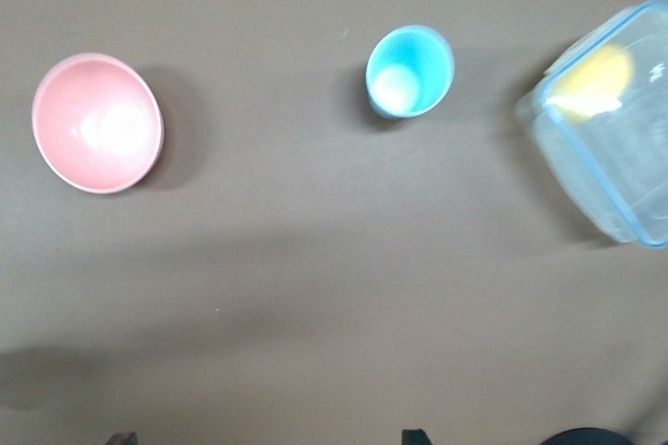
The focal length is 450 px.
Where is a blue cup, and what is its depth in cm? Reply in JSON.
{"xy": [410, 69], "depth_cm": 47.2}
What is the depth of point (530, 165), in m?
0.49
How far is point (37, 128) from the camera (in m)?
0.46
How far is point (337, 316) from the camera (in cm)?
53.2
